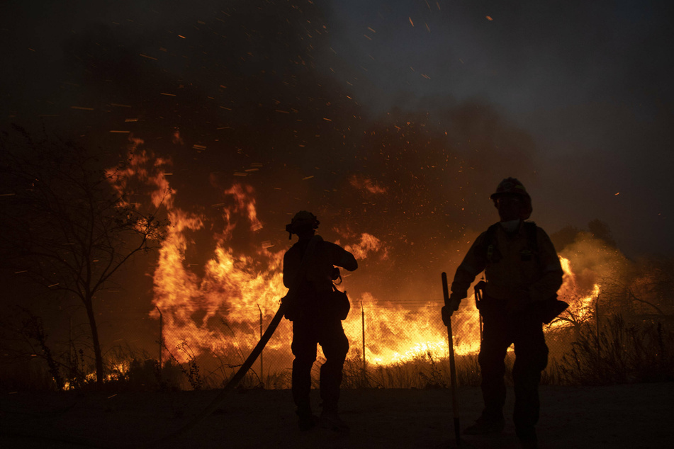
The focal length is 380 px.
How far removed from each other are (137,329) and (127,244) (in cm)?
388

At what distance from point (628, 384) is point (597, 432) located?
278cm

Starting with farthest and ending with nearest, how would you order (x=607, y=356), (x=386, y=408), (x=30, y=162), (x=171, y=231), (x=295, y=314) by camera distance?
(x=171, y=231) → (x=30, y=162) → (x=607, y=356) → (x=386, y=408) → (x=295, y=314)

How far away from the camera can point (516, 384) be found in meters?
3.08

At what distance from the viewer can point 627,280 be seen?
834 inches

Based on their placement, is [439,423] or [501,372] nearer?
[501,372]

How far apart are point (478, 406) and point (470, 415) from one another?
0.65m

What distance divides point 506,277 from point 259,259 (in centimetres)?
1871

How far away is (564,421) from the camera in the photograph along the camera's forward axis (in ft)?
13.1

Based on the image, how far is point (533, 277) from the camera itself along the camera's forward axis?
321 cm

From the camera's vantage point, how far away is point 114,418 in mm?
4793

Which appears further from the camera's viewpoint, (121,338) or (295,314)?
(121,338)

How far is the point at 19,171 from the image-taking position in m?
8.00

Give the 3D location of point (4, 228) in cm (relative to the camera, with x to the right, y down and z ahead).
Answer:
(-733, 9, 844)

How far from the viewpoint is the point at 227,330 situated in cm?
1716

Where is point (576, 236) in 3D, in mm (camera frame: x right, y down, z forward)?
(23073, 1126, 36875)

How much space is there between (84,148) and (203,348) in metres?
10.2

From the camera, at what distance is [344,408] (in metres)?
5.09

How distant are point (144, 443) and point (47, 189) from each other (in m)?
6.91

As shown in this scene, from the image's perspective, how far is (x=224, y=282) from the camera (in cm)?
1942

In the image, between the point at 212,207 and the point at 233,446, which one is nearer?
the point at 233,446

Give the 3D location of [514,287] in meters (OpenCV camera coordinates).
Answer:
(1.49, 0.53, 3.23)

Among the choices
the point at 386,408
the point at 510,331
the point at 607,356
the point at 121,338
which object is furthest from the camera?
the point at 121,338
